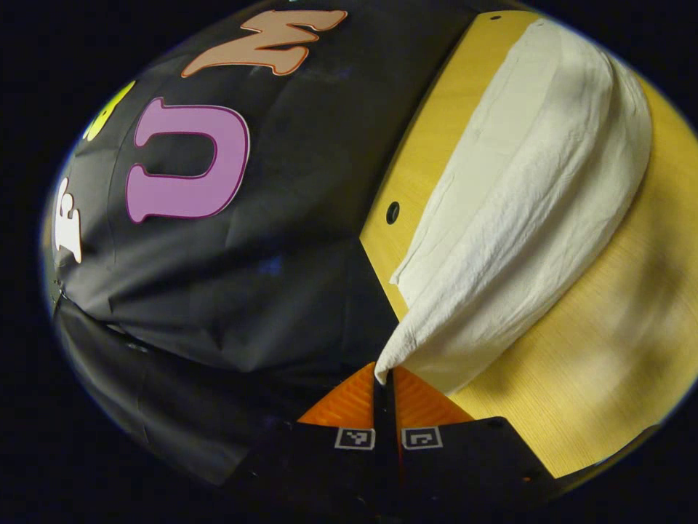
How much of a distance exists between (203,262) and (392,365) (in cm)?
50.2

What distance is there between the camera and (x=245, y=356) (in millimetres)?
571

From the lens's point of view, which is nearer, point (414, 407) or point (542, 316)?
point (414, 407)

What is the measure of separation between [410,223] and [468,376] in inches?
12.86

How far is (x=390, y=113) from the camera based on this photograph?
0.420 metres

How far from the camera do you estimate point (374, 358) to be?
26.85 inches

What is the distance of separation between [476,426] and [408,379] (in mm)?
57

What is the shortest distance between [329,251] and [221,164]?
35.5 centimetres

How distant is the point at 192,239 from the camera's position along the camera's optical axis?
43.2 centimetres

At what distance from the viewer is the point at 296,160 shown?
0.436 m

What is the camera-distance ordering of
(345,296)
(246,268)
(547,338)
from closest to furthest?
(547,338) < (246,268) < (345,296)

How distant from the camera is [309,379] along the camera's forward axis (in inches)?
22.29

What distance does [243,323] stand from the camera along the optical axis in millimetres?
550

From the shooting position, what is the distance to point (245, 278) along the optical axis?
1.707 ft

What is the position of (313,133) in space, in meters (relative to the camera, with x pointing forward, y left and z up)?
(0.409, 0.083, 0.297)

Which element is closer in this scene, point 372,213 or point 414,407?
point 414,407

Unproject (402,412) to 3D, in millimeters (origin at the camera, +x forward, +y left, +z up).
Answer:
(77, -20, -72)

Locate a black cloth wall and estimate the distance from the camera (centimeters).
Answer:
[270,276], 54.6 centimeters

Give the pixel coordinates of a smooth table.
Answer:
[619, 320]
